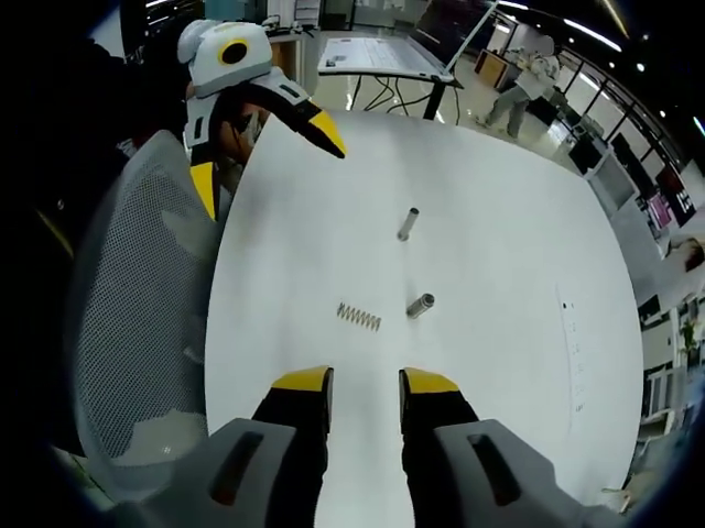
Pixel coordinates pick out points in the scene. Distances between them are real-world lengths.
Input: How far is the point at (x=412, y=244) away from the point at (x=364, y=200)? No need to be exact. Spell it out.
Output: ten centimetres
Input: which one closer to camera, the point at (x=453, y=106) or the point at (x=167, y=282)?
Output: the point at (x=167, y=282)
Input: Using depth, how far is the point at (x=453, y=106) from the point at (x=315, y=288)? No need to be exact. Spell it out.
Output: three hundred centimetres
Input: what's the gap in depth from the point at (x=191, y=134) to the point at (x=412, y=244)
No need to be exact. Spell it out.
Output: nineteen centimetres
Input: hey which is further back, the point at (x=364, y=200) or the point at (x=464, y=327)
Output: the point at (x=364, y=200)
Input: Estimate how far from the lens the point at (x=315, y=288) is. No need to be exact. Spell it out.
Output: twenty-eight centimetres
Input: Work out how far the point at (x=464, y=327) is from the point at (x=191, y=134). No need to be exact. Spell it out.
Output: thirty-seven centimetres
